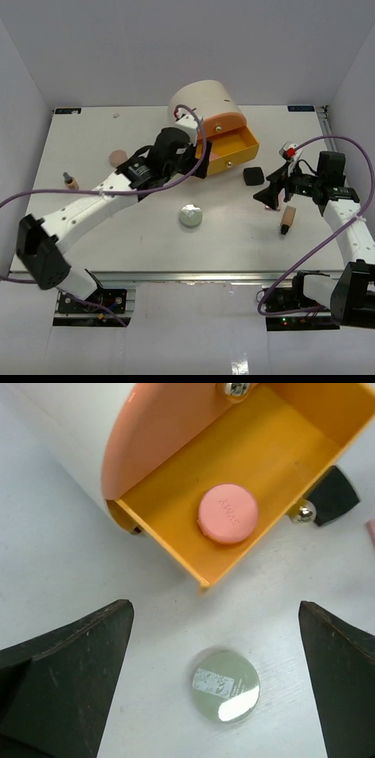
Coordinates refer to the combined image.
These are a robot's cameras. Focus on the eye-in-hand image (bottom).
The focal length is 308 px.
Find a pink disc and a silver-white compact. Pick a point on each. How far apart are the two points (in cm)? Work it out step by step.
Pink disc: at (227, 512), depth ≈ 27.3 cm
Silver-white compact: at (225, 684), depth ≈ 33.9 cm
Difference across the image ≈ 17.7 cm
Depth difference = 33.9 - 27.3 = 6.6 cm
Straight-line distance = √(difference across the image² + depth difference²) = √(17.7² + 6.6²) = 18.9 cm
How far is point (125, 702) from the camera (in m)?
0.35
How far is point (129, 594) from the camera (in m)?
0.38
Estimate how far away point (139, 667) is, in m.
0.36
